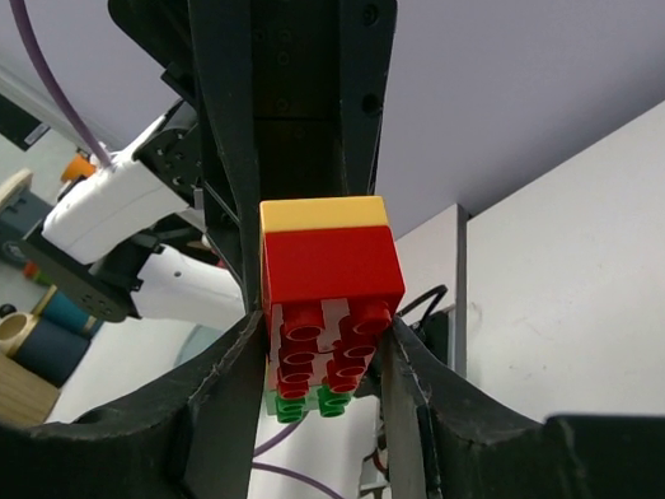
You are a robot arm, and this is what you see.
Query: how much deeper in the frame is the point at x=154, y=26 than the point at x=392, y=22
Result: 7.3 cm.
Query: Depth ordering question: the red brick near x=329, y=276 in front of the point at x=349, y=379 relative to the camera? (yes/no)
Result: Yes.
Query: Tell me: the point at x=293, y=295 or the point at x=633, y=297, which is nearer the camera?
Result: The point at x=293, y=295.
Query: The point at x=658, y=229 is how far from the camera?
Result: 43.9 cm.
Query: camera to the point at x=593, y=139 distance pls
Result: 61.8 cm.
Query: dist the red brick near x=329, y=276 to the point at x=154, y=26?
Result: 20.7 cm.
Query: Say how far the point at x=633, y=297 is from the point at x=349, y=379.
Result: 36.4 cm.
